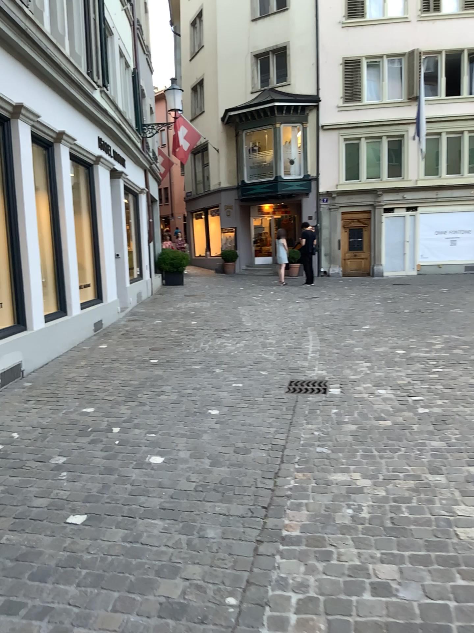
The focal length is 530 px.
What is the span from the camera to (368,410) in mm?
3980

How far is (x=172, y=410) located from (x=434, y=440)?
1.90 m

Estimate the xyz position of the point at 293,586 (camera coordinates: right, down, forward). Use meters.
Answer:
(0.22, 1.06, 2.02)

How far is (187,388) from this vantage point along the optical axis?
184 inches

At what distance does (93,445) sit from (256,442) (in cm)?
105

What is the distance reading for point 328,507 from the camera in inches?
102

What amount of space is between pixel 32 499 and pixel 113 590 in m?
0.92

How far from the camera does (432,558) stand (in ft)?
6.98

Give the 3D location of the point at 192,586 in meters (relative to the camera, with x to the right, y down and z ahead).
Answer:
(-0.17, 1.06, 2.03)

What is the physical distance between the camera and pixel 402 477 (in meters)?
2.85

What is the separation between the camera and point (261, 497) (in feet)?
8.92

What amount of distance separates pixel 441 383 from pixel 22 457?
3312 mm

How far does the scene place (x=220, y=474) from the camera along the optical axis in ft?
9.78

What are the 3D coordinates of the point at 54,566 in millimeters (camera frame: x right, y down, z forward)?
(-744, 1050, 2156)

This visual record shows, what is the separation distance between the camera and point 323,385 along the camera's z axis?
4648 mm

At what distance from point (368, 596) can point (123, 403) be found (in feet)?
8.97

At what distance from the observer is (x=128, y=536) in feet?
7.71
